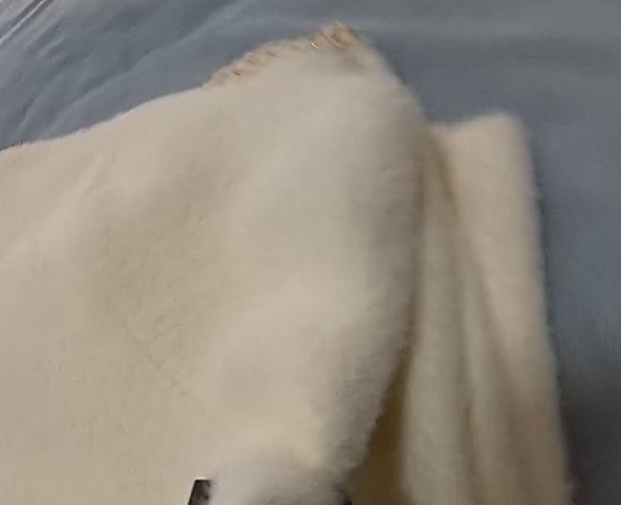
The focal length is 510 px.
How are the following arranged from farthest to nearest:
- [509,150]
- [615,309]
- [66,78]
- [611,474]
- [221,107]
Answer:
1. [66,78]
2. [221,107]
3. [509,150]
4. [615,309]
5. [611,474]

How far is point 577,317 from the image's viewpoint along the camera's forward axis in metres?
0.15

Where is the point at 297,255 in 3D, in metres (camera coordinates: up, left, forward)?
(-0.001, 0.004, 0.152)

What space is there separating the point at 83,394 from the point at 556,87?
225mm

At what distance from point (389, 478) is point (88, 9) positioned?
0.52m

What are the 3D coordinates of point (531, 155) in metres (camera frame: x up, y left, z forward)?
(0.041, -0.086, 0.184)

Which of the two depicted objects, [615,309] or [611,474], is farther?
[615,309]

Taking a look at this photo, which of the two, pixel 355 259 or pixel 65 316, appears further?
pixel 65 316

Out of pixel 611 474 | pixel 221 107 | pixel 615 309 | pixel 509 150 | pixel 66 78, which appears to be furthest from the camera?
pixel 66 78

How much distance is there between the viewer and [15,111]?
1.466ft

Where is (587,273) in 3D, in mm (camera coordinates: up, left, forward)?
(-3, -95, 157)

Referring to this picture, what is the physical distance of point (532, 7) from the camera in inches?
8.41

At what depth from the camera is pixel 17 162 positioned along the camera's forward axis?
0.25 m

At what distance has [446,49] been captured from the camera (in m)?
0.23

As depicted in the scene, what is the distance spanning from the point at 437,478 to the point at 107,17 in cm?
47.6

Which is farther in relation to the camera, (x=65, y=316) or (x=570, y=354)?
(x=65, y=316)

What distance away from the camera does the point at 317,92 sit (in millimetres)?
185

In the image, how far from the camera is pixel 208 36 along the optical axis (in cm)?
32.5

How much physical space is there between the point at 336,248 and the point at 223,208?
5.1 centimetres

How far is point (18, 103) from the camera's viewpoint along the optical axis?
450 millimetres

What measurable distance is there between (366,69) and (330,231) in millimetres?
105

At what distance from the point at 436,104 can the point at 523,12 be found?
74 mm

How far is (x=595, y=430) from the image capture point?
13.3 cm
